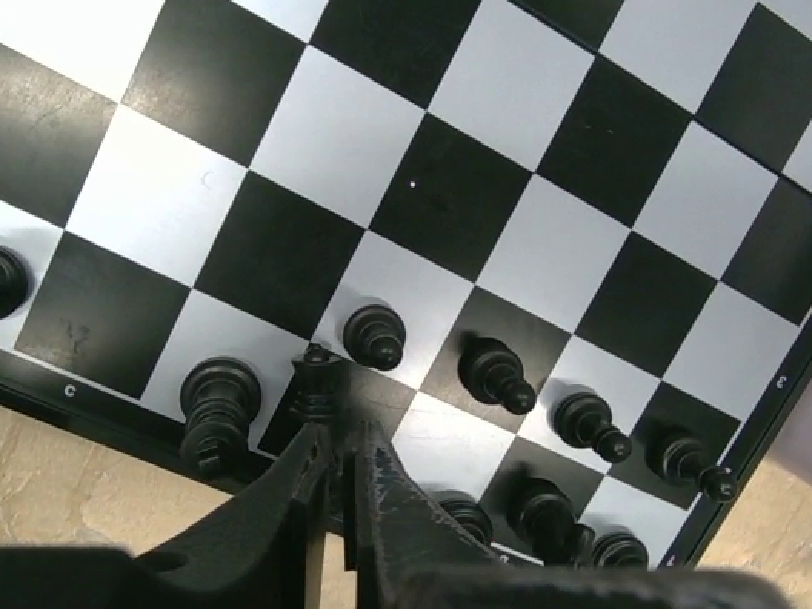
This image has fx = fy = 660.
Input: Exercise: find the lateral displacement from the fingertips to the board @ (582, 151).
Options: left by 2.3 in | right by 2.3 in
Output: right by 2.3 in
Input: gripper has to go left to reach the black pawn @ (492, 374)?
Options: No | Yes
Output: No
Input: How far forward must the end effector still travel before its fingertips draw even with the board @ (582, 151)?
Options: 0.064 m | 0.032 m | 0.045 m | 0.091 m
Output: 0.064 m
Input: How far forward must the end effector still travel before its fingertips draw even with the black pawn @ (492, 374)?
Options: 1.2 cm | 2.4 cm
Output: 2.4 cm
